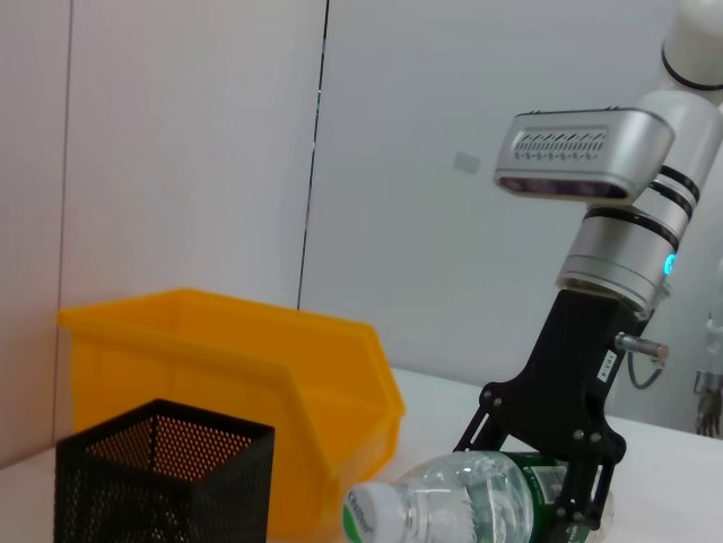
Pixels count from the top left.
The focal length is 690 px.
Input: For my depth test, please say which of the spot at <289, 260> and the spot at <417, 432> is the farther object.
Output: The spot at <289, 260>
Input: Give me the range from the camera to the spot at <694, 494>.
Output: Around 22.8 in
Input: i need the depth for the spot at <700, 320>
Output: Around 89.6 in
